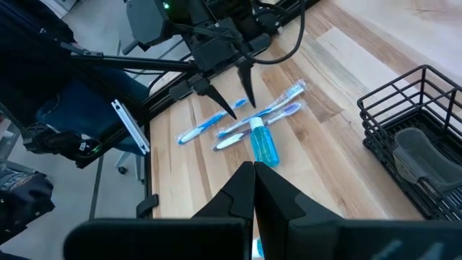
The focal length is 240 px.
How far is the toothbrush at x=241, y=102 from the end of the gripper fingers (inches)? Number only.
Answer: 14.9
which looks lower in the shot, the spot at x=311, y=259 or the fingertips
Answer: the spot at x=311, y=259
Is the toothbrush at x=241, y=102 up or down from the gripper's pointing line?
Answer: down
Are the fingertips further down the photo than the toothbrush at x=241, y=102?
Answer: yes
